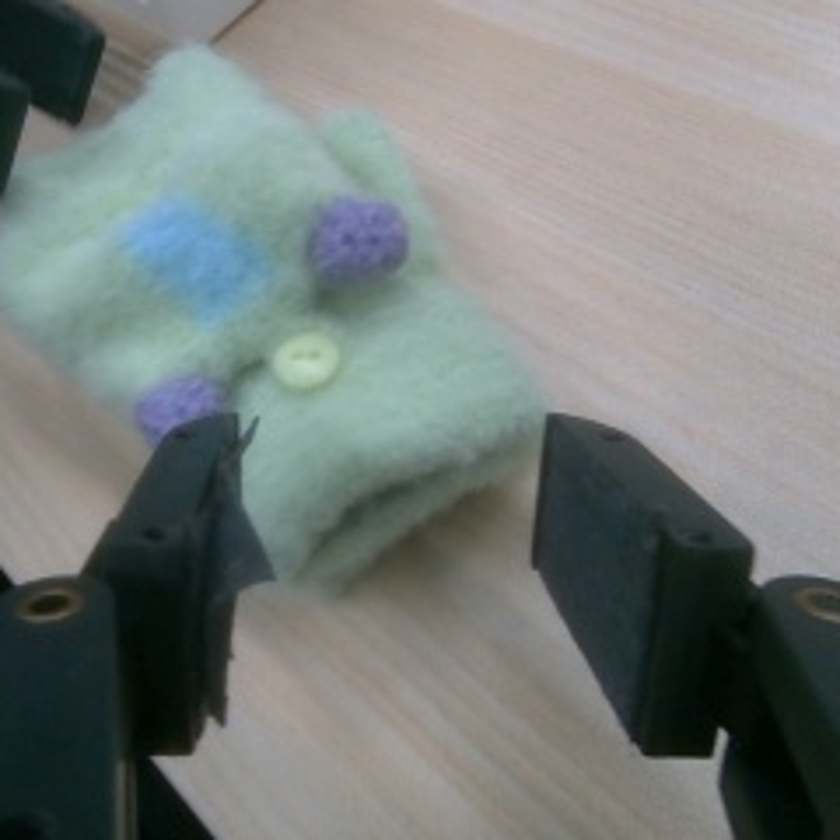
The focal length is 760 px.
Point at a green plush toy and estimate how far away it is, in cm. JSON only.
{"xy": [211, 260], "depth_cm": 13.4}
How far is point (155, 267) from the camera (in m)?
0.134
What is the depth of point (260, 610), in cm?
15.2
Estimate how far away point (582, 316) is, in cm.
16.1
